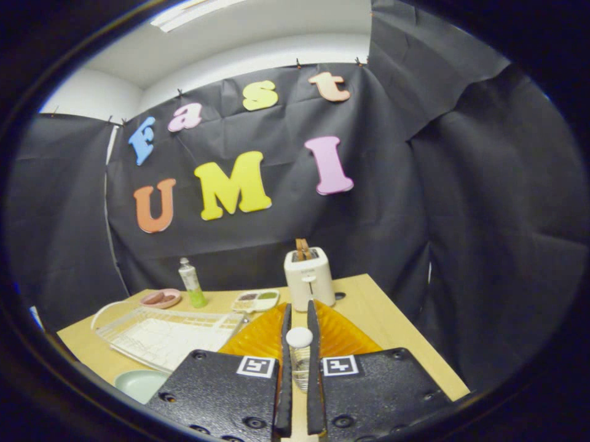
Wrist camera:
**Pick the nearer of the white toaster located at x=308, y=276 and the pink dish located at x=161, y=299.**
The white toaster, by the look of it.

**Pick the nearer of the wooden table located at x=388, y=331 and the green bottle located at x=192, y=283.**
The wooden table, by the look of it.

**Pick the nearer of the point at x=214, y=194 and the point at x=442, y=140.**
The point at x=442, y=140, by the look of it.

**Pick the nearer of the point at x=431, y=185 and the point at x=282, y=91.**
The point at x=431, y=185, by the look of it.

**Quick check: how far is the green bottle located at x=192, y=283 from the point at x=282, y=91? I need it in inches.**
They're about 40.9 inches apart.

